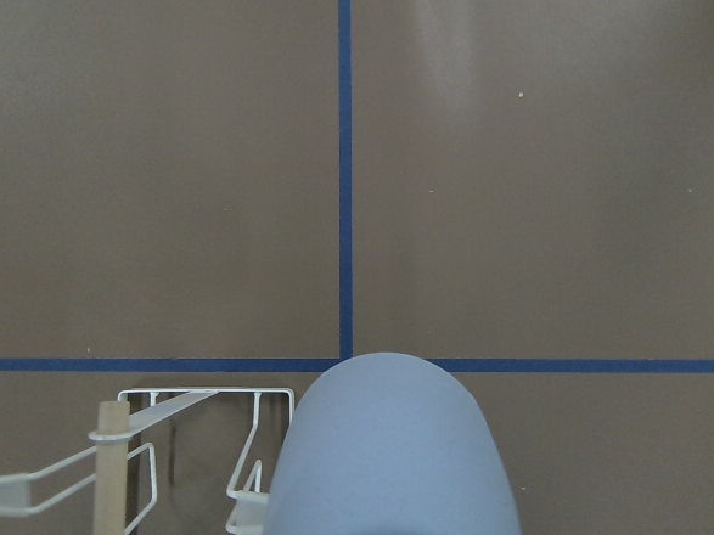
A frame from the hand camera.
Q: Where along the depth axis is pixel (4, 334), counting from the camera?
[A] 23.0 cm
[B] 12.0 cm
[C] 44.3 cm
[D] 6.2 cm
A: [C]
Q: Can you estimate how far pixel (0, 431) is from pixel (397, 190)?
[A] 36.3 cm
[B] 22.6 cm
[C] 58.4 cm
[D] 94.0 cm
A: [A]
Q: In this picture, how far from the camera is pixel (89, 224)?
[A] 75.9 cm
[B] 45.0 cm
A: [B]
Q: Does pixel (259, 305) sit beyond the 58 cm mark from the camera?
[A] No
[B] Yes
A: [A]
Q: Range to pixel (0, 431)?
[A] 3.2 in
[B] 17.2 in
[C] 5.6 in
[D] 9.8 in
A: [B]
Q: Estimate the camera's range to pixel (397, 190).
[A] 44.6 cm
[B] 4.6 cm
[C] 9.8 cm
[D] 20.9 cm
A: [A]
